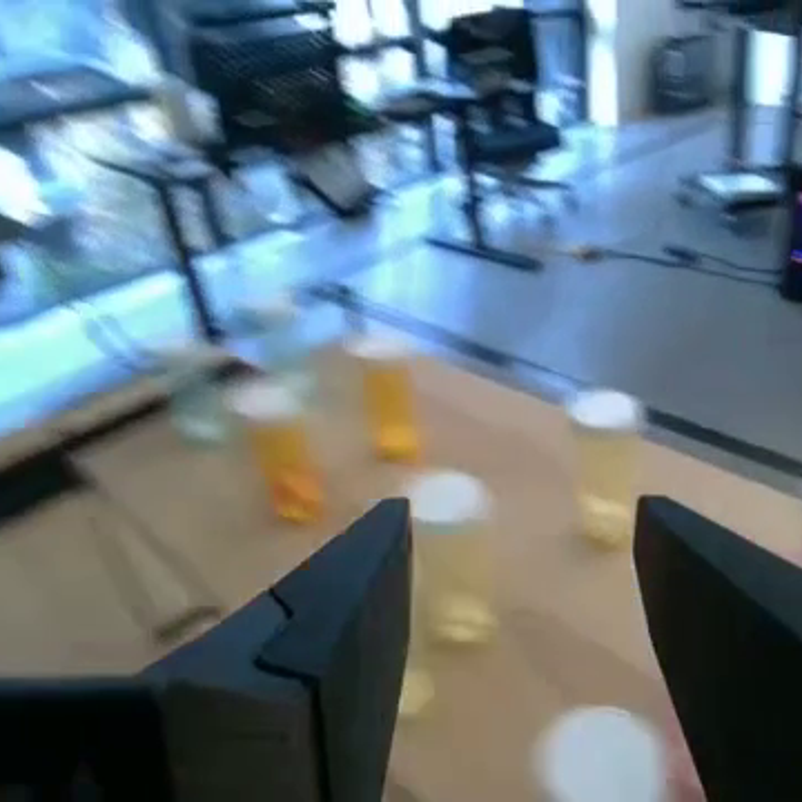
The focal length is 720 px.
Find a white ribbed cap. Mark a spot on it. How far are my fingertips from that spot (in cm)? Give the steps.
Where the fingertips would meet: pixel (536, 524), depth ≈ 10.9 cm
White ribbed cap: pixel (602, 411), depth ≈ 27.1 cm
Ahead = object depth − fingertip depth = 27.1 − 10.9 = 16.2 cm
Right of the fingertips ≈ 4.1 cm
Down from the fingertips ≈ -1.5 cm
Distance = √(ahead² + right² + down²) = √(16.2² + 4.1² + (-1.5)²) = 16.8 cm
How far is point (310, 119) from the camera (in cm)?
242.9
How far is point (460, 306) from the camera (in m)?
3.044
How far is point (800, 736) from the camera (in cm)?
6.4
